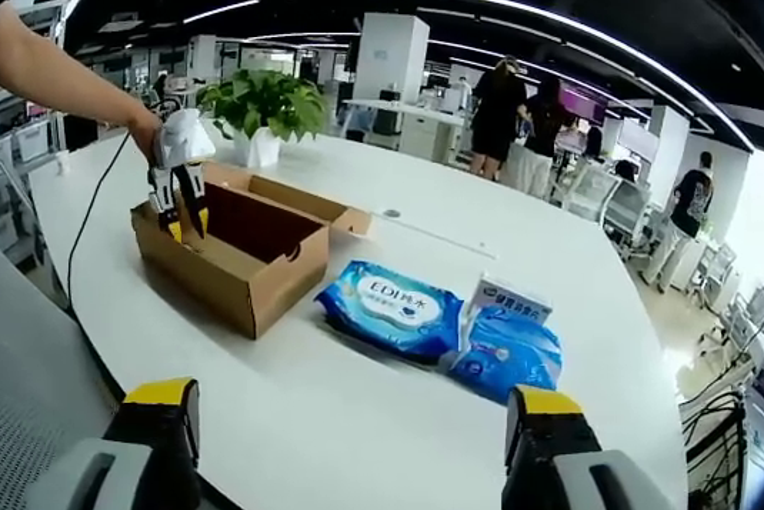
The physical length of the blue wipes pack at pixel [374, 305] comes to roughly 6.6 in.
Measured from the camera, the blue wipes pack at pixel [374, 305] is 14.2 in away.
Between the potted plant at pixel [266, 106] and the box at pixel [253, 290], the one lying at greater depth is the potted plant.
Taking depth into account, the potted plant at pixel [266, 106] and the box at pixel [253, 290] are 24.4 in apart.
